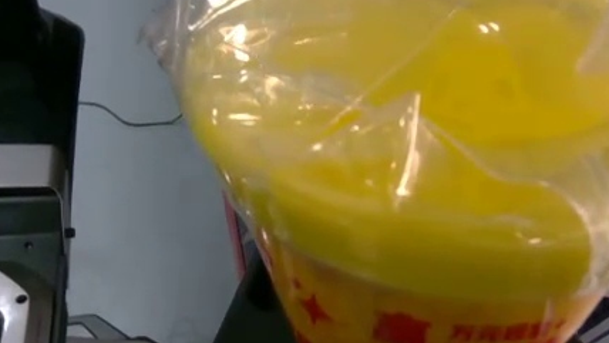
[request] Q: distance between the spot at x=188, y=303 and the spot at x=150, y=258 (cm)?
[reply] 16.9
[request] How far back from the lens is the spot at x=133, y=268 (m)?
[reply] 1.218
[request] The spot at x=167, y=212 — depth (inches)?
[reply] 51.7
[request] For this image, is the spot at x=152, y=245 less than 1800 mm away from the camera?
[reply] Yes
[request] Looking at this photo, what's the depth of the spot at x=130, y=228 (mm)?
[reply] 1285
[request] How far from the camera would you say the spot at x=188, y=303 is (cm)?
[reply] 116.2
